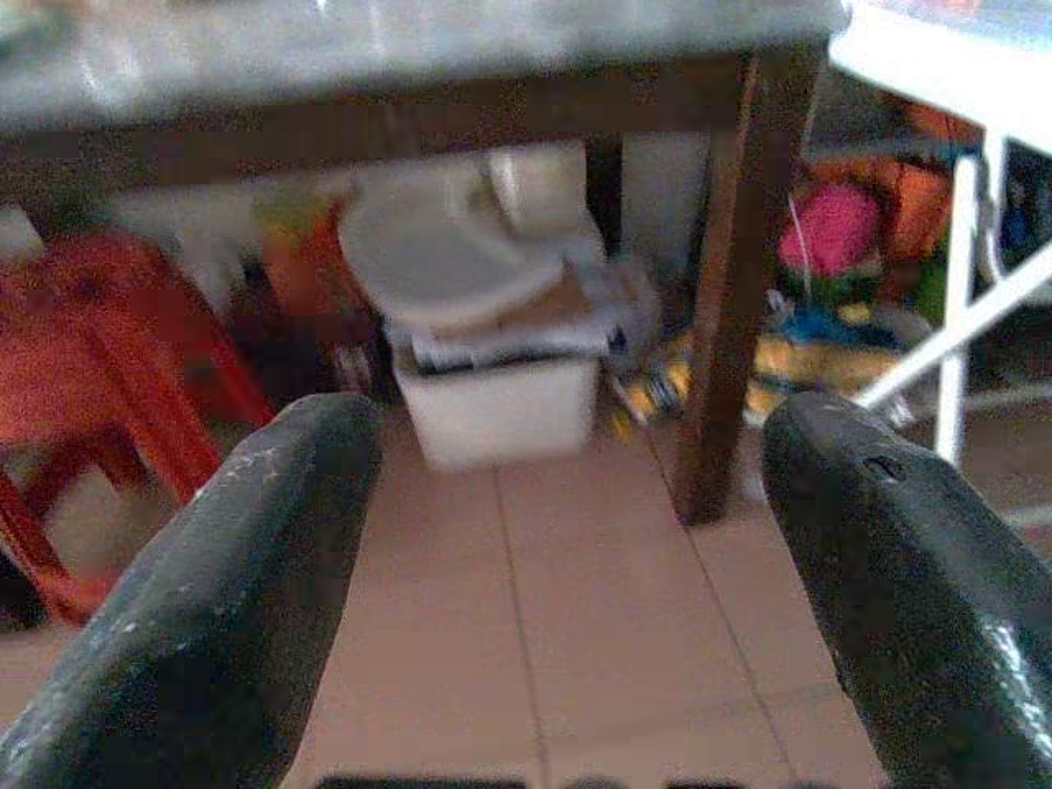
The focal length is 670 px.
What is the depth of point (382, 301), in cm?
100.1
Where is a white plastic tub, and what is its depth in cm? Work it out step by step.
Position in the image: (531, 410)
Endpoints: (411, 414), (594, 414)
Span in pixels = 594 − 411 = 183 px
True span ≈ 28.9 cm
Depth = focal length × true span / span in pixels = 670 × 28.9 / 183 = 105.8 cm
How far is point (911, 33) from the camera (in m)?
0.487
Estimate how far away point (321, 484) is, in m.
0.076
